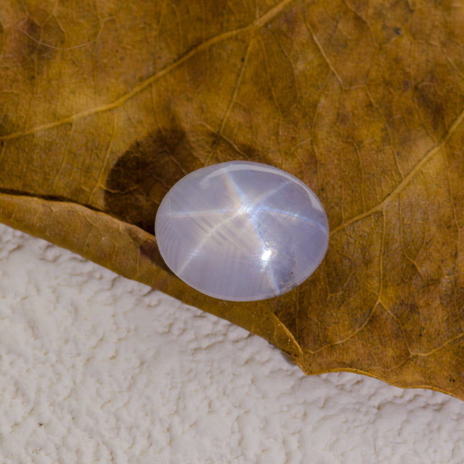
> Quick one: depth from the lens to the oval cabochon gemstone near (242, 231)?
48 millimetres.
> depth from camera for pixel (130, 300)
Maybe 56 millimetres.
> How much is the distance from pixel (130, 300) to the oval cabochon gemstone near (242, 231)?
I'd say 13 millimetres.
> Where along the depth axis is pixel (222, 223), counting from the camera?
The camera is 48 millimetres from pixel (222, 223).
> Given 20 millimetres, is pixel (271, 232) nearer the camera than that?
No
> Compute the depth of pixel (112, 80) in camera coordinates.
Pixel (112, 80) sits about 51 millimetres away.
